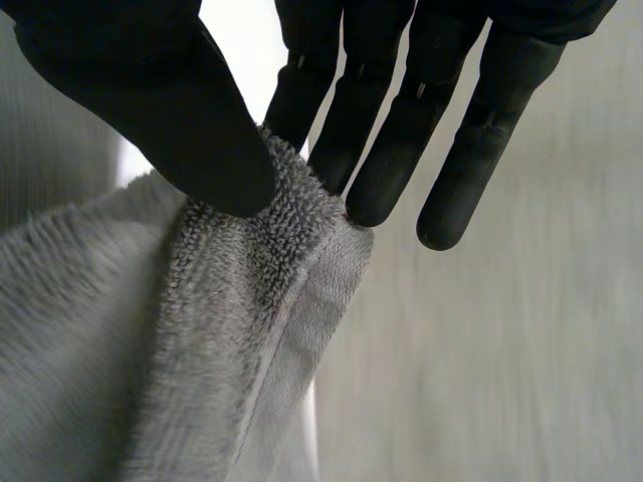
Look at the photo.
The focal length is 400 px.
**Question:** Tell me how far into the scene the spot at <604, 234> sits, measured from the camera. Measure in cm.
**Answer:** 52.7 centimetres

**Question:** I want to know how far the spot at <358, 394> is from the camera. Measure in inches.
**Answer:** 22.8 inches

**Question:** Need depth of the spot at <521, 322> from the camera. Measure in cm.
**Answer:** 53.3 centimetres

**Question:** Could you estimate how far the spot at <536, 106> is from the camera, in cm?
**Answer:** 59.5 centimetres

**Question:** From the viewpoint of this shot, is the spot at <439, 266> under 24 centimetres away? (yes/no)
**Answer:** No

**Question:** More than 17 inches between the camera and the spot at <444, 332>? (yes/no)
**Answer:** Yes

